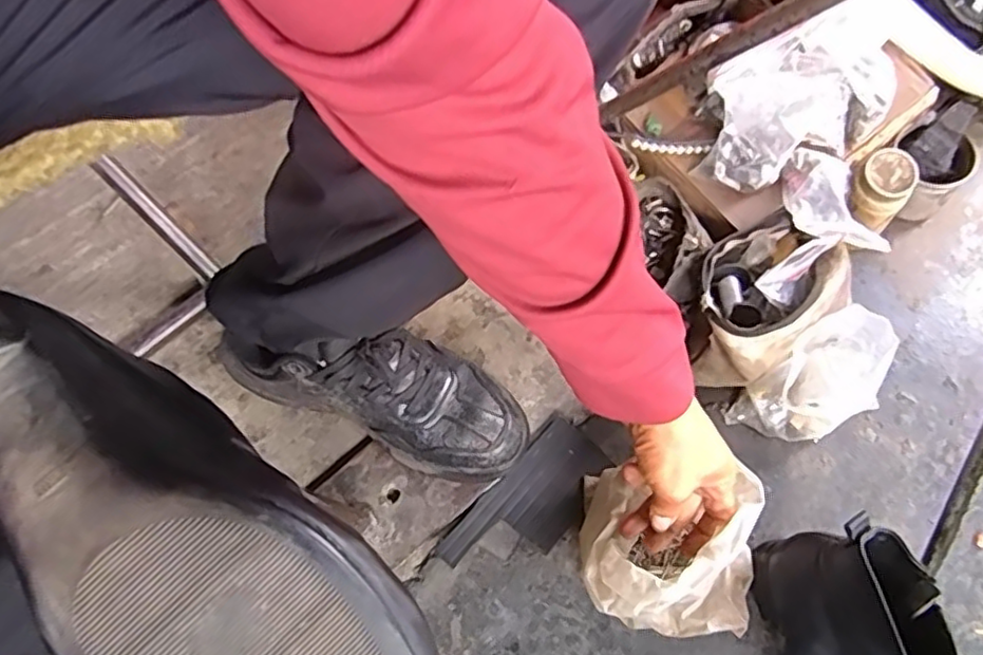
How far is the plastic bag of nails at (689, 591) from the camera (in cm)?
52.1
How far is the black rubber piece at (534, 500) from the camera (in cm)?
60.0
